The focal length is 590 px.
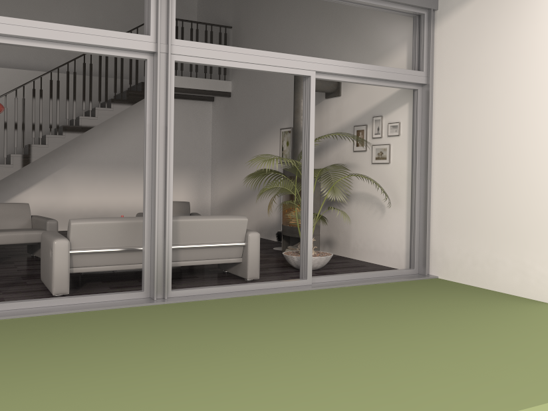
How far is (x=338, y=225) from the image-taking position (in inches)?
335

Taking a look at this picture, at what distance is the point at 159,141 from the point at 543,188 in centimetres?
358

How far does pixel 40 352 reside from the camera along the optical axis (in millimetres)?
3809

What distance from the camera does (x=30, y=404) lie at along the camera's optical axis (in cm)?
297

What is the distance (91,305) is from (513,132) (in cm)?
428

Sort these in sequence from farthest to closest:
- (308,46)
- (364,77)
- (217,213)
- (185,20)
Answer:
1. (217,213)
2. (185,20)
3. (308,46)
4. (364,77)

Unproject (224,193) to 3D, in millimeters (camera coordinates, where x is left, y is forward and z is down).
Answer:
(1015, 12103, -255)

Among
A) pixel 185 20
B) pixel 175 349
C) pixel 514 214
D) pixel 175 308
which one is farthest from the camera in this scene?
pixel 185 20

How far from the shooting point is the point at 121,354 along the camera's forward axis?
378 cm

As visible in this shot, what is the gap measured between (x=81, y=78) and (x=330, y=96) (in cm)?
541

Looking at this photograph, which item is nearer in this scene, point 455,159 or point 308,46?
point 455,159

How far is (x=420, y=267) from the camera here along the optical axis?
6.85 metres

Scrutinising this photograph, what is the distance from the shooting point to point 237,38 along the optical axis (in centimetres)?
1147

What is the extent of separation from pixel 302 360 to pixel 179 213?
548cm

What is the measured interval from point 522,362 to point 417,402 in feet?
3.47

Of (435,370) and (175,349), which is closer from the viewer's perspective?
(435,370)

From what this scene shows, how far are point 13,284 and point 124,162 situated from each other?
239 inches

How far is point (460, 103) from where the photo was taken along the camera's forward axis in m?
6.38

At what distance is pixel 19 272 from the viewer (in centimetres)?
672

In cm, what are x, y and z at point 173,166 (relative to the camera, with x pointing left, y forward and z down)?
(209, 1234, -82)

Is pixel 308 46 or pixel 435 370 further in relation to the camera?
pixel 308 46

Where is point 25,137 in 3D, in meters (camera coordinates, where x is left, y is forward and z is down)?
(4.60, 10.96, -1.27)

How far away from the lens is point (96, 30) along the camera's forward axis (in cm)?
494
